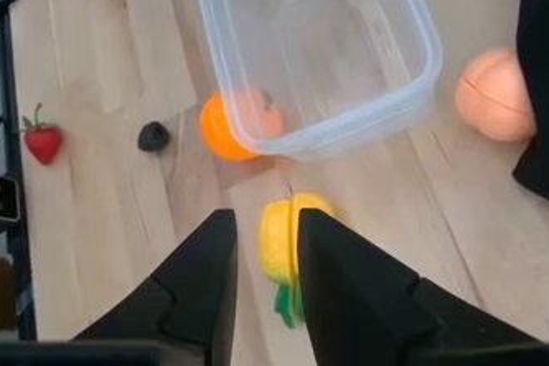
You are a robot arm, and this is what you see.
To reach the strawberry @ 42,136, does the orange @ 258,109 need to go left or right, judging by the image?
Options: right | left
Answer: left
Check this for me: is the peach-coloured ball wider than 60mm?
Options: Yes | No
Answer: No
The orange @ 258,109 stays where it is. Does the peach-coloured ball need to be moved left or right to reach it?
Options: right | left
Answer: left
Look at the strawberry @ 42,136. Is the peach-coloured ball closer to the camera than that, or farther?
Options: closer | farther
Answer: closer
